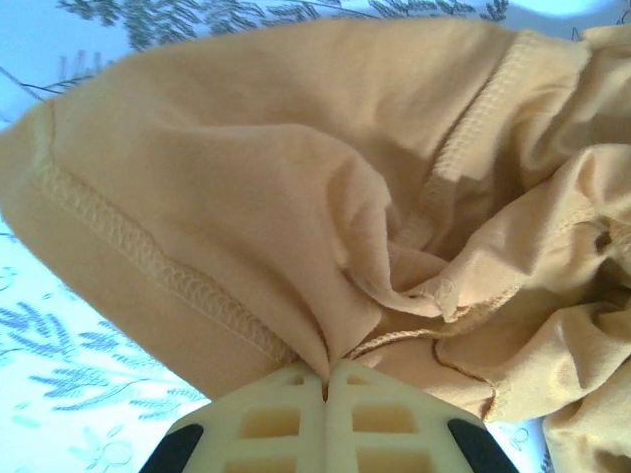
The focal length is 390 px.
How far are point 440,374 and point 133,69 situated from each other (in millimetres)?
143

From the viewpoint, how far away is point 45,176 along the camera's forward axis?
0.101 metres

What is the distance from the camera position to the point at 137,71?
118mm

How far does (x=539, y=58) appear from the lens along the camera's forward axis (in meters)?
0.136

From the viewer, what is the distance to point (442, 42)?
13.5cm

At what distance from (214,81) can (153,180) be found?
0.043 meters

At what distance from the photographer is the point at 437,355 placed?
0.459ft

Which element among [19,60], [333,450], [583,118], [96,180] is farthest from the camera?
[583,118]

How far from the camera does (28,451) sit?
0.139 m

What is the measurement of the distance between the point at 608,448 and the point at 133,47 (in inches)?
9.62

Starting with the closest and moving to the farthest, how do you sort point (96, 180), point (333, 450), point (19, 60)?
point (333, 450) < point (96, 180) < point (19, 60)

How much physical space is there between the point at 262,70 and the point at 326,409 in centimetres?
10.5

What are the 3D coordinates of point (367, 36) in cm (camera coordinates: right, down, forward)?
(1.8, -6.8, 13.2)

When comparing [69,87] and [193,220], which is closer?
[193,220]

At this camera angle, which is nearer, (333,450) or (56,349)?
(333,450)

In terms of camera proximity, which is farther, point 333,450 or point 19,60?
point 19,60

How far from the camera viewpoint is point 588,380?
137mm

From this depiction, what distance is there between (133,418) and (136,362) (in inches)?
0.88

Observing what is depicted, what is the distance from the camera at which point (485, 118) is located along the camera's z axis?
0.451ft

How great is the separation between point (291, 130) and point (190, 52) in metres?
0.047

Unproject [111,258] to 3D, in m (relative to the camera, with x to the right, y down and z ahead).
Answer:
(-0.053, 0.006, 0.100)

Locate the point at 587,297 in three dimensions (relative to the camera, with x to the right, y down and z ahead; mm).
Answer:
(107, 24, 152)

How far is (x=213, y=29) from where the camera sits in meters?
0.130
